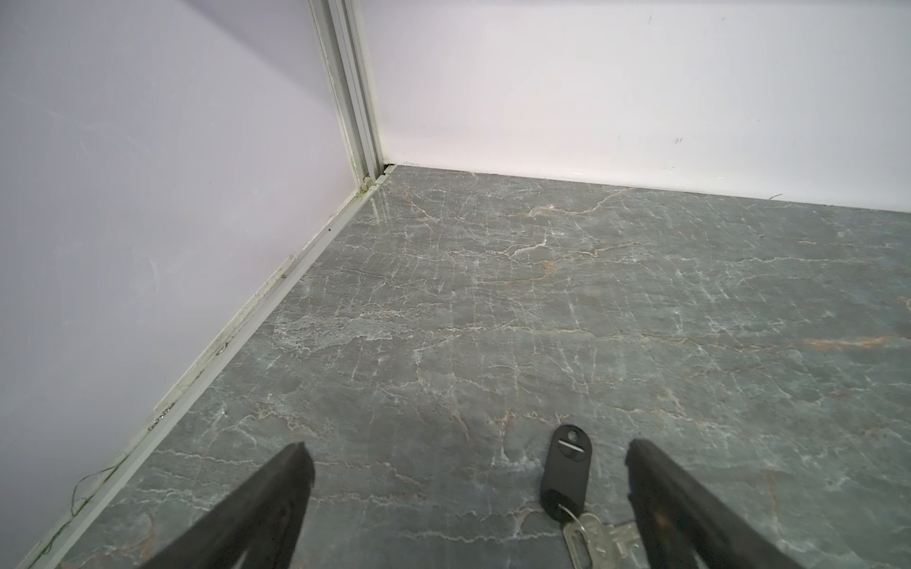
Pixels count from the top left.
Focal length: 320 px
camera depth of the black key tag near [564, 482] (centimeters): 17.2
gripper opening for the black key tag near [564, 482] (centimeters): 2.4
